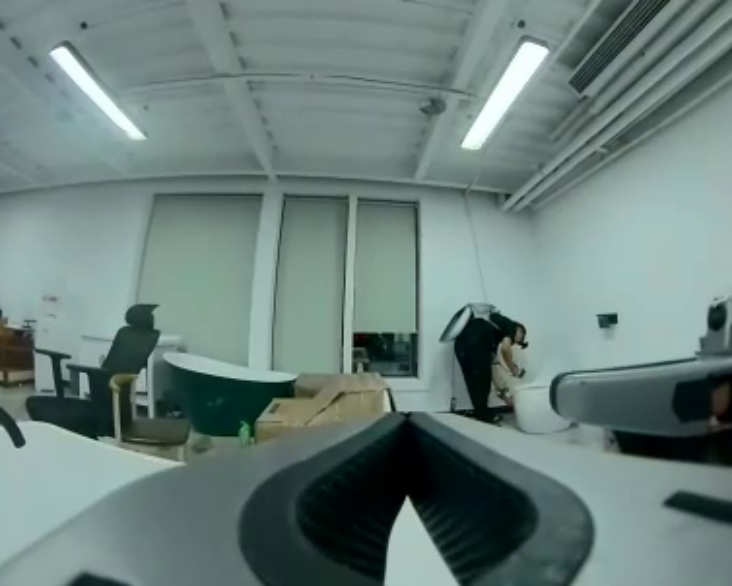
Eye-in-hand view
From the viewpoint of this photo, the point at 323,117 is 98 in away.
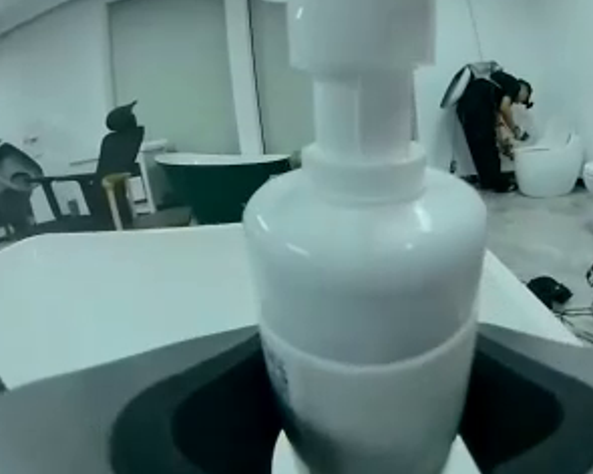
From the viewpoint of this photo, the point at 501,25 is 86 in away.
